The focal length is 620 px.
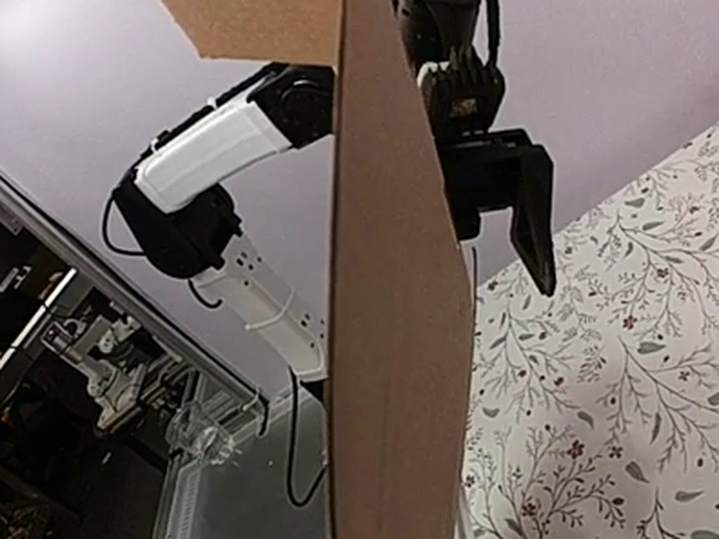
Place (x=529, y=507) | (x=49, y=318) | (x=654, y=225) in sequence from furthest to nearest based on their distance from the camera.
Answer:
(x=49, y=318)
(x=654, y=225)
(x=529, y=507)

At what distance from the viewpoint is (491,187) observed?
373mm

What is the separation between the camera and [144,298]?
36.94 inches

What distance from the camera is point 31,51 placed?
2.371 ft

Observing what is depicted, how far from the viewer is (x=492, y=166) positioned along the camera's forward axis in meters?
0.355

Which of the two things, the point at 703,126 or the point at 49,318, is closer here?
the point at 703,126

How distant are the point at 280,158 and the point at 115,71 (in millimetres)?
254

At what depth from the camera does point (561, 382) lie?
660mm

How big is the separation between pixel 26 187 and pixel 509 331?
71.5cm

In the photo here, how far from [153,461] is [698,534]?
2.902 meters

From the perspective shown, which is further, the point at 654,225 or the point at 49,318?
the point at 49,318

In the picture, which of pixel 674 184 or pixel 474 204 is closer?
pixel 474 204

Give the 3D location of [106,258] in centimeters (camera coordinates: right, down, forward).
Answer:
(-38.6, -2.2, 89.6)

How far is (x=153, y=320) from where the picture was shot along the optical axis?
36.78 inches

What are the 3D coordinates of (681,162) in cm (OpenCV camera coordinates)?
(44.0, -15.5, 76.8)

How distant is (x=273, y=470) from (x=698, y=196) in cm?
72.1

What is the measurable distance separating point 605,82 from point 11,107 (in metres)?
0.823

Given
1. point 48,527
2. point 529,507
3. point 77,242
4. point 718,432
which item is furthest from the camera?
point 48,527

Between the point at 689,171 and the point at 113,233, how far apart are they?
0.809 metres

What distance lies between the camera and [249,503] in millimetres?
894

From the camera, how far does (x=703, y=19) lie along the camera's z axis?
74.2 cm

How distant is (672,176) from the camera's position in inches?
30.05

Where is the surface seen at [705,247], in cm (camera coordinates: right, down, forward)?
(39.9, -3.3, 64.3)
